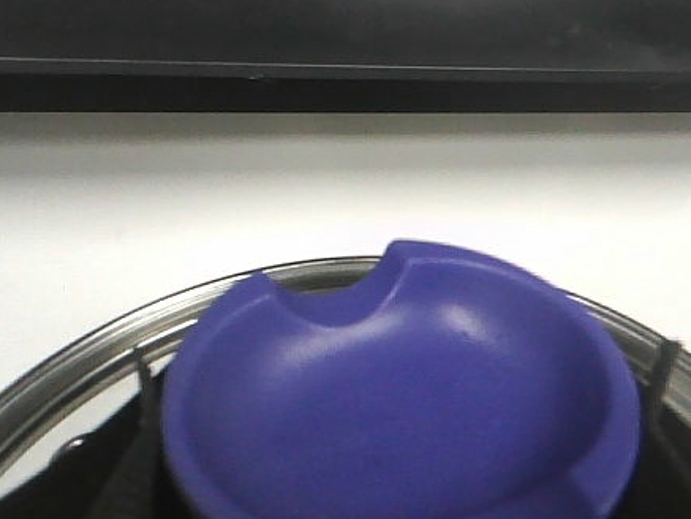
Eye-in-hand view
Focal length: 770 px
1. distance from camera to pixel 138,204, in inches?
16.5in.
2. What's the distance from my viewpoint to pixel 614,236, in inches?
19.5in.
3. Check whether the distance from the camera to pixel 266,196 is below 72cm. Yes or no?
Yes.
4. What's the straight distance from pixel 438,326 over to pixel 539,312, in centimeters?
1.4cm.
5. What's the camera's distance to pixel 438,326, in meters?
0.107m.
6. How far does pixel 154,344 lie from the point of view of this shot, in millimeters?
206mm.
